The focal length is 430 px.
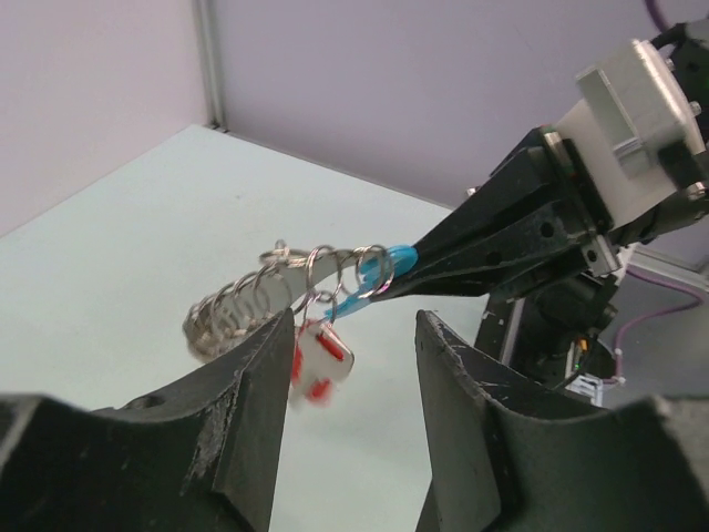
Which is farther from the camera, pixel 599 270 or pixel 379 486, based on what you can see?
pixel 379 486

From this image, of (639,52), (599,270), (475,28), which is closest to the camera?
(639,52)

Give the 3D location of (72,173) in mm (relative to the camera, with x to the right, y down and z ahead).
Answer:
(-476, -160, 714)

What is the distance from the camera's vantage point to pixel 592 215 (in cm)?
20.6

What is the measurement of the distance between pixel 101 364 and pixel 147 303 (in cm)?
10.0

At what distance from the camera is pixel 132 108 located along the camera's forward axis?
2.553ft

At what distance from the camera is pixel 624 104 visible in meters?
0.160

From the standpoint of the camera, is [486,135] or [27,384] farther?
[486,135]

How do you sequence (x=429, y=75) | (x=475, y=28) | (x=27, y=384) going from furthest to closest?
(x=429, y=75), (x=475, y=28), (x=27, y=384)

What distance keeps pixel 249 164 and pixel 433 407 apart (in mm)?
808

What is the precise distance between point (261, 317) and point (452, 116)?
69.7 centimetres

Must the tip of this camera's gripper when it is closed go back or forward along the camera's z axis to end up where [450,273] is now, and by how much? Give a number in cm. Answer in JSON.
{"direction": "forward", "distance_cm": 9.6}

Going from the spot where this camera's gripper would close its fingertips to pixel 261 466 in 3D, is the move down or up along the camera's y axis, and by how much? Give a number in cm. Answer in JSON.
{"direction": "down", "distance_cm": 2.8}

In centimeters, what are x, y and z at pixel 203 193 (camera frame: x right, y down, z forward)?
(-27.6, -13.5, 76.8)

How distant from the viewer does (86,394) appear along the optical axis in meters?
0.488

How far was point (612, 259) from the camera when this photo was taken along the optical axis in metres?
0.205

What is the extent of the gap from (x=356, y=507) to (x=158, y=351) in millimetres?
299

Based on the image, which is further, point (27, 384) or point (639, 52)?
point (27, 384)

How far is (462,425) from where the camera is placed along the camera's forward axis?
0.274ft

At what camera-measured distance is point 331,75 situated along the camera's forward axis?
2.717ft

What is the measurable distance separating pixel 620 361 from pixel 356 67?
655 mm

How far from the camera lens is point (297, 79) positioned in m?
0.863

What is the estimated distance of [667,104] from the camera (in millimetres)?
152

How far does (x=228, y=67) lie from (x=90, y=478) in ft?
3.312

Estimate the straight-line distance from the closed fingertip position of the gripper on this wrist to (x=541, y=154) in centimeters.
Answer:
13.3

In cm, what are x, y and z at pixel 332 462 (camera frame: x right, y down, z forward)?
(-2.7, 20.7, 46.2)

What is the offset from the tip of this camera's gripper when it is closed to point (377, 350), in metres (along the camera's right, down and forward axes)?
(0.027, 0.089, 0.422)
